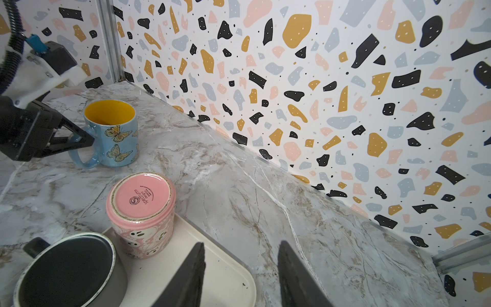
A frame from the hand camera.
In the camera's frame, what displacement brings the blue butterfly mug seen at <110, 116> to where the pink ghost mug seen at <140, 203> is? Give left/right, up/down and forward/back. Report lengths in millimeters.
right 149, down 138, back 140
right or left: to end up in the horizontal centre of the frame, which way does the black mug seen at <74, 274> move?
right
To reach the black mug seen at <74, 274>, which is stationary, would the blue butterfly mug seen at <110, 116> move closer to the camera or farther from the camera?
closer
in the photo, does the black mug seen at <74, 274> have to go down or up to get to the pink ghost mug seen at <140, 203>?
up
